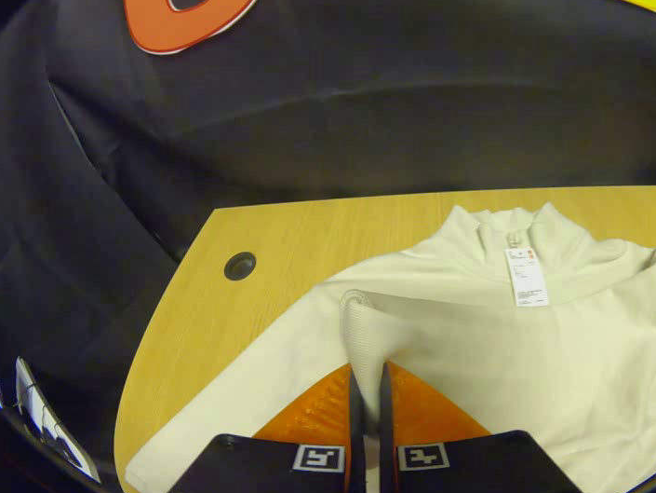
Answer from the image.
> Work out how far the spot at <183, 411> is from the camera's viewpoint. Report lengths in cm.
28.7 centimetres
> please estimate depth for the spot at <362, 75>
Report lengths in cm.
30.0 centimetres
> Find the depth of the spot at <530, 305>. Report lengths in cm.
24.7 centimetres
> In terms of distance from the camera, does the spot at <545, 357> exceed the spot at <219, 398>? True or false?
false
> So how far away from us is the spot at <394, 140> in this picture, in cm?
36.4 centimetres
